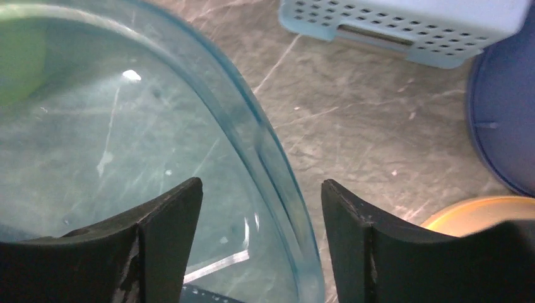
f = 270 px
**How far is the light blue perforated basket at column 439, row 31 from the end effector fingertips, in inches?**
about 8.5 in

